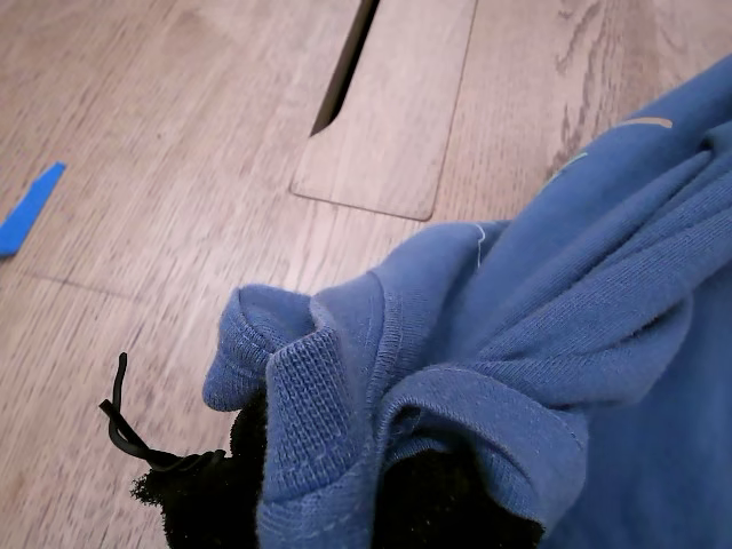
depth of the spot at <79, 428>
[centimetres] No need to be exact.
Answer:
Approximately 17 centimetres
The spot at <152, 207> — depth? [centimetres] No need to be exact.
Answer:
Approximately 21 centimetres
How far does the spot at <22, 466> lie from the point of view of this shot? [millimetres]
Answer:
Approximately 162 millimetres
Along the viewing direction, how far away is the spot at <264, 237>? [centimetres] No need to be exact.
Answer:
Approximately 21 centimetres
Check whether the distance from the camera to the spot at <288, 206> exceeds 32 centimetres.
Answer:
No
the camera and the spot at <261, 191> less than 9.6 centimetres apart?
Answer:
No
